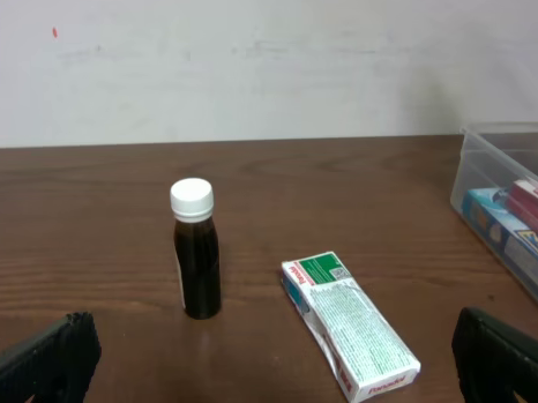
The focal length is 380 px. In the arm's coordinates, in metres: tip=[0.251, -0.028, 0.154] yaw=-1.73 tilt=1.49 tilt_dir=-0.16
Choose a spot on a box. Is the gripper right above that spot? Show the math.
Box: at (375, 366)
Going straight down, the gripper lands: below the picture
Error right in the picture ~ 0.076 m
Error up in the picture ~ 0.086 m
Picture right, in the arm's axes = (cos(yaw), sin(yaw)) = (cos(-1.73), sin(-1.73)) = (-0.159, -0.987)
Picture up, in the arm's axes = (-sin(yaw), cos(yaw)) = (0.987, -0.159)
Move = error right * picture right + error up * picture up = 0.076 * (-0.159, -0.987) + 0.086 * (0.987, -0.159) = (0.073, -0.089) m
New position = tip + move = (0.251, -0.028) + (0.073, -0.089) = (0.324, -0.117) m
Length of the move = sqrt(0.073**2 + (-0.089)**2) = 0.115 m
Lined up (within 0.02 m)? 0.115 >= 0.02, so no
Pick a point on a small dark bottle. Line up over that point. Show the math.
Small dark bottle: at (191, 193)
Going straight down, the gripper lands: below the picture
Error right in the picture ~ -0.051 m
Error up in the picture ~ 0.158 m
Picture right, in the arm's axes = (cos(yaw), sin(yaw)) = (cos(-1.73), sin(-1.73)) = (-0.159, -0.987)
Picture up, in the arm's axes = (-sin(yaw), cos(yaw)) = (0.987, -0.159)
Move = error right * picture right + error up * picture up = -0.051 * (-0.159, -0.987) + 0.158 * (0.987, -0.159) = (0.164, 0.025) m
New position = tip + move = (0.251, -0.028) + (0.164, 0.025) = (0.415, -0.003) m
Length of the move = sqrt(0.164**2 + 0.025**2) = 0.166 m
Lined up before the move (within 0.02 m)? 0.166 >= 0.02, so no
